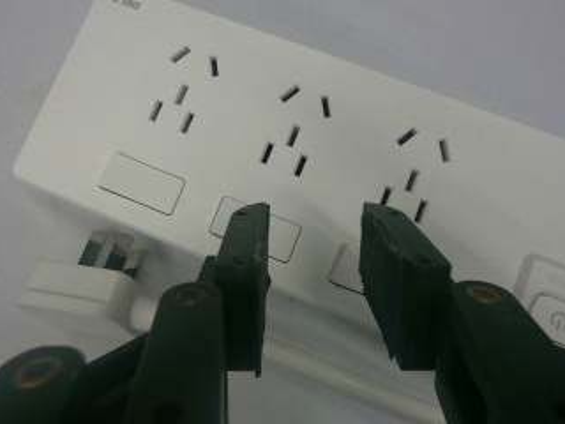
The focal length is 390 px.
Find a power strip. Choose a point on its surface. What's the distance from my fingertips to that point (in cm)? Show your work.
Where the fingertips would meet: at (312, 234), depth: about 11.2 cm
Power strip: at (205, 119), depth: about 13.9 cm
Ahead = object depth - fingertip depth = 13.9 - 11.2 = 2.7 cm
Right of the fingertips: about -3.6 cm
Down from the fingertips: about -4.0 cm
Straight-line distance = sqrt(ahead^2 + right^2 + down^2) = sqrt(2.7^2 + (-3.6)^2 + (-4.0)^2) = 6.0 cm
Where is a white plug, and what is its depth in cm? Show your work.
Position in the image: (80, 295)
Opposite edges: (32, 276), (140, 289)
Size in the image = sqrt((140 - 32)^2 + (289 - 276)^2) = 109 px
Actual size: about 3.4 cm
Depth = focal length * actual size / size in the image = 390 * 3.4 / 109 = 12.2 cm
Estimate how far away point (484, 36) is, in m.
0.163
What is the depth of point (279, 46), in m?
0.141
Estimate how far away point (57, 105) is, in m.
0.143
